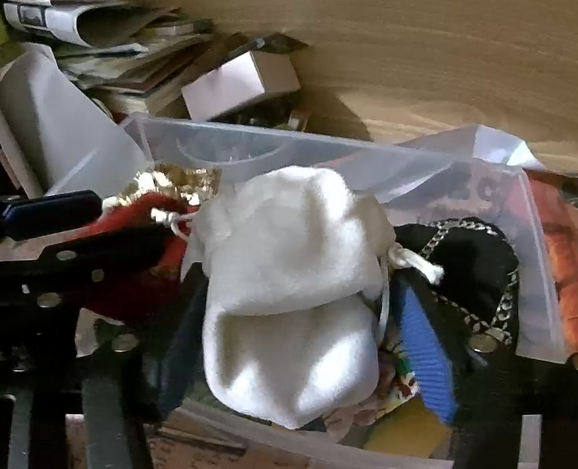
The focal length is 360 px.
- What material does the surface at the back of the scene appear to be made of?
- The surface at the back appears to be made of wood with a visible grain.
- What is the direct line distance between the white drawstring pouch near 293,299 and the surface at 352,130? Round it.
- about 26 centimetres
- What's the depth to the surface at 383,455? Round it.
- about 9 centimetres
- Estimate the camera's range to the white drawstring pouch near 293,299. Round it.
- about 9 centimetres
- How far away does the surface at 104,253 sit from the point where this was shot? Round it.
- about 12 centimetres
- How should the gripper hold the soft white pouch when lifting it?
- Gently but firmly, around its fabric body.
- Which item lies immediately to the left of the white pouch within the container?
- A red fabric item with gold trim.
